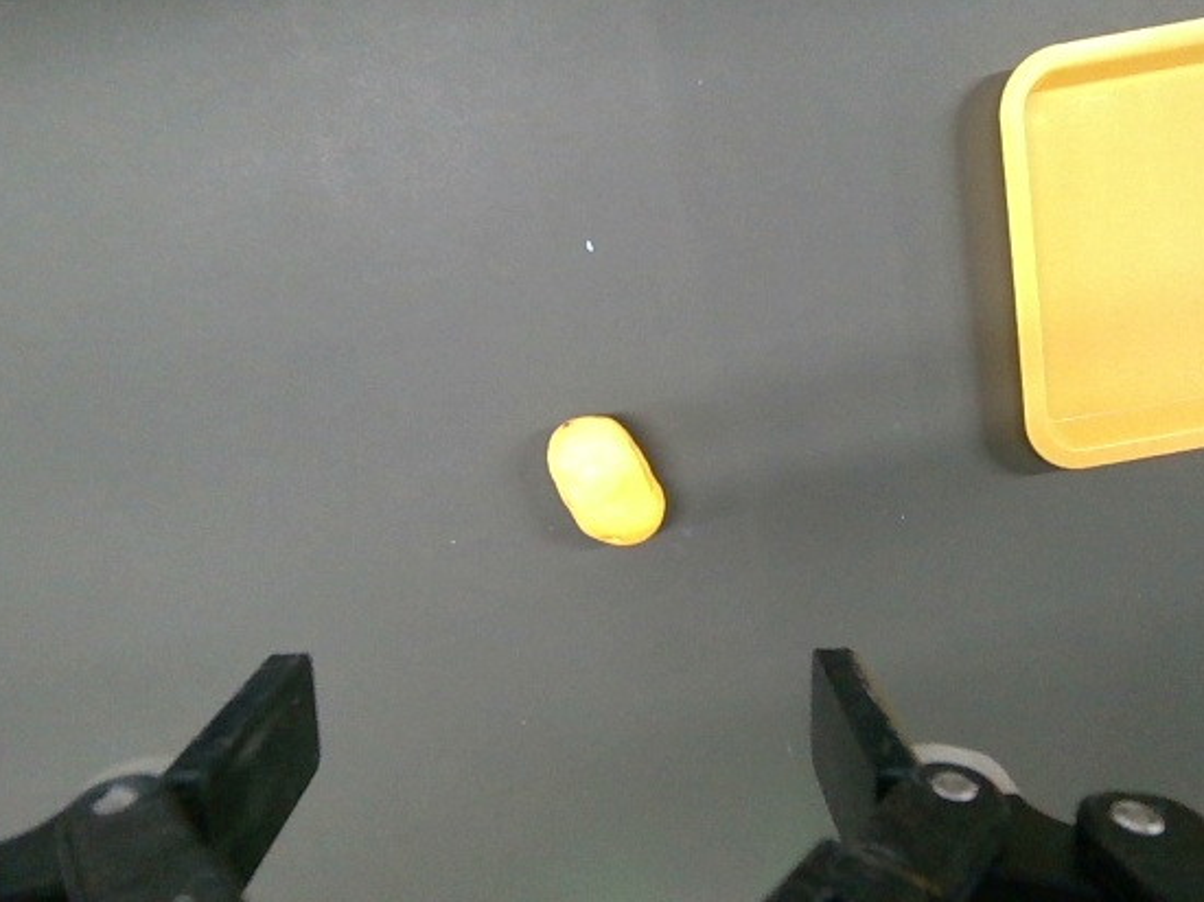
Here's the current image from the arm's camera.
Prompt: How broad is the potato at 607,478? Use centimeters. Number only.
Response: 6.2

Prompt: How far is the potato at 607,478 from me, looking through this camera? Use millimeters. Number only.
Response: 521

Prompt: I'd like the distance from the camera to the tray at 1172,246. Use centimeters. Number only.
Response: 53.6

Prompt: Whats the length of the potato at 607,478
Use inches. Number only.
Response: 3.6

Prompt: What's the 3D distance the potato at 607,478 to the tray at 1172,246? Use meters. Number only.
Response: 0.388

